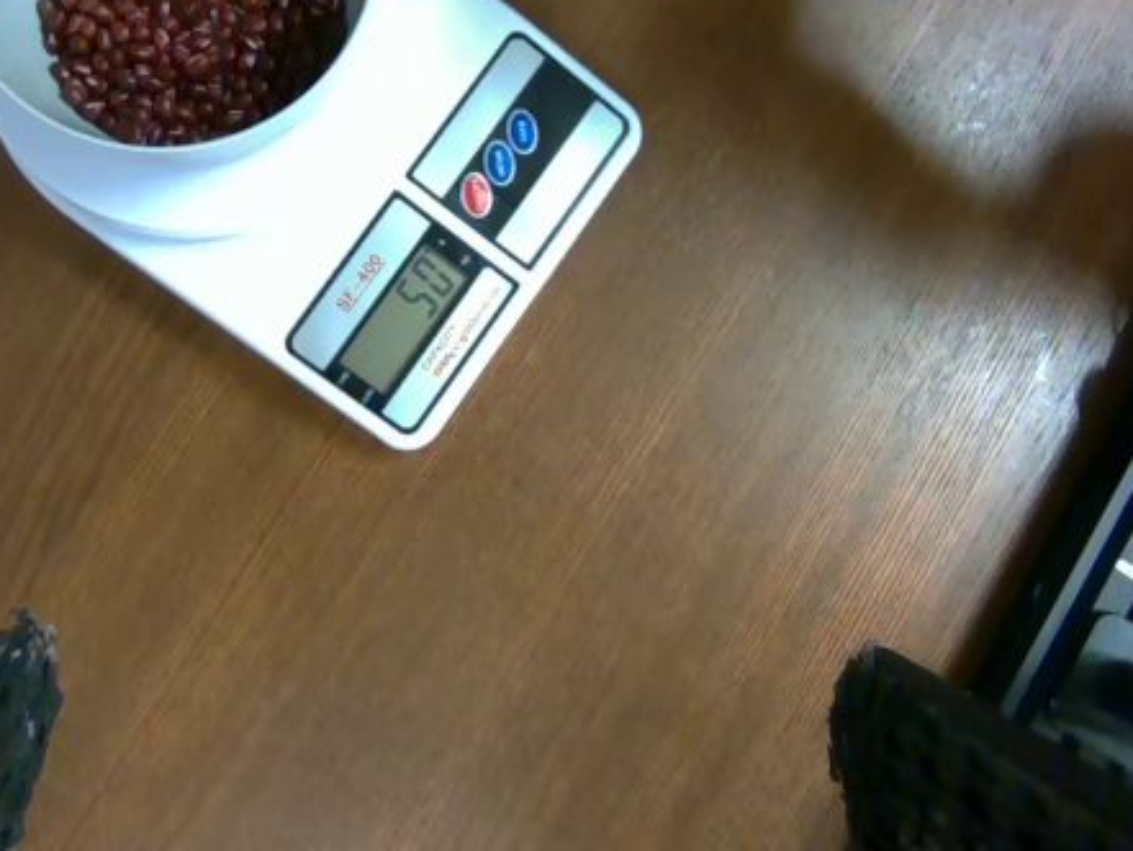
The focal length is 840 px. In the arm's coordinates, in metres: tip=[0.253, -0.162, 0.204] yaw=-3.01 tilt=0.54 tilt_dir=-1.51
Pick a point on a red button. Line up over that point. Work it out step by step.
Red button: pixel (476, 191)
Where the gripper would land: (432, 526)
Gap right in the image ≈ 0.014 m
Gap up in the image ≈ 0.121 m
Image right, in the arm's axes = (cos(yaw), sin(yaw)) = (cos(-3.01), sin(-3.01)) = (-0.991, -0.131)
Image up, in the arm's axes = (-sin(yaw), cos(yaw)) = (0.131, -0.991)
Move = gap right · image right + gap up · image up = 0.014 · (-0.991, -0.131) + 0.121 · (0.131, -0.991) = (0.002, -0.122) m
New position = tip + move = (0.253, -0.162) + (0.002, -0.122) = (0.255, -0.284) m
Distance to move = √(0.002² + (-0.122)²) = 0.122 m
Lined up to begin with (within 0.02 m)? 0.122 ≥ 0.02, so no
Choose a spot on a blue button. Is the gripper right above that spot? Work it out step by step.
Blue button: pixel (522, 122)
Where the gripper would land: (432, 526)
Gap right in the image ≈ 0.032 m
Gap up in the image ≈ 0.147 m
Image right, in the arm's axes = (cos(yaw), sin(yaw)) = (cos(-3.01), sin(-3.01)) = (-0.991, -0.131)
Image up, in the arm's axes = (-sin(yaw), cos(yaw)) = (0.131, -0.991)
Move = gap right · image right + gap up · image up = 0.032 · (-0.991, -0.131) + 0.147 · (0.131, -0.991) = (-0.012, -0.150) m
New position = tip + move = (0.253, -0.162) + (-0.012, -0.150) = (0.241, -0.312) m
Distance to move = √((-0.012)² + (-0.150)²) = 0.150 m
Lined up (within 0.02 m)? 0.150 ≥ 0.02, so no
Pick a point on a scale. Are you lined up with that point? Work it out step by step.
Scale: pixel (381, 235)
Where the gripper would land: (432, 526)
Gap right in the image ≈ -0.020 m
Gap up in the image ≈ 0.103 m
Image right, in the arm's axes = (cos(yaw), sin(yaw)) = (cos(-3.01), sin(-3.01)) = (-0.991, -0.131)
Image up, in the arm's axes = (-sin(yaw), cos(yaw)) = (0.131, -0.991)
Move = gap right · image right + gap up · image up = -0.020 · (-0.991, -0.131) + 0.103 · (0.131, -0.991) = (0.033, -0.099) m
New position = tip + move = (0.253, -0.162) + (0.033, -0.099) = (0.286, -0.261) m
Distance to move = √(0.033² + (-0.099)²) = 0.104 m
Lined up (within 0.02 m)? 0.104 ≥ 0.02, so no
